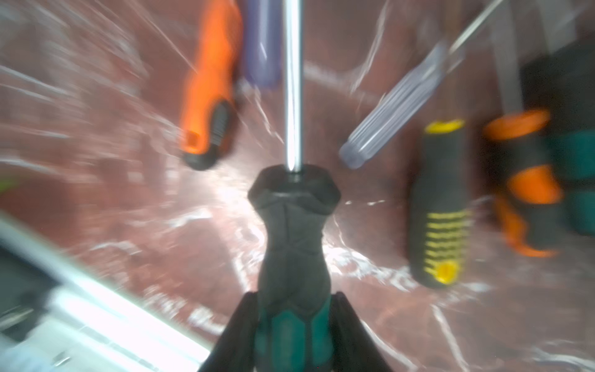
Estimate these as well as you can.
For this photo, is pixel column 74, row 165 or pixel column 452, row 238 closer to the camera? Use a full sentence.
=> Of pixel column 74, row 165 and pixel column 452, row 238, the camera is closer to pixel column 452, row 238.
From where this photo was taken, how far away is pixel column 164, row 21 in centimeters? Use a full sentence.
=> Looking through the camera, pixel column 164, row 21 is about 12.2 cm away.
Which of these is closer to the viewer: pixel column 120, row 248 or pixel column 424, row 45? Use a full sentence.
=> Of pixel column 120, row 248 and pixel column 424, row 45, the camera is closer to pixel column 424, row 45.
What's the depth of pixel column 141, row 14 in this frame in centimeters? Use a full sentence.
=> The camera sees pixel column 141, row 14 at a depth of 12.2 cm.
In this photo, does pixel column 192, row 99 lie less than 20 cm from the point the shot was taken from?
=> Yes
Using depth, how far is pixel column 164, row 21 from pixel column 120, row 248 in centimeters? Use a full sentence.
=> The vector from pixel column 164, row 21 to pixel column 120, row 248 has a length of 15.0 cm.
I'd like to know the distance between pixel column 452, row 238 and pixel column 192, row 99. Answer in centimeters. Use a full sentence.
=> The distance of pixel column 452, row 238 from pixel column 192, row 99 is about 16.3 cm.
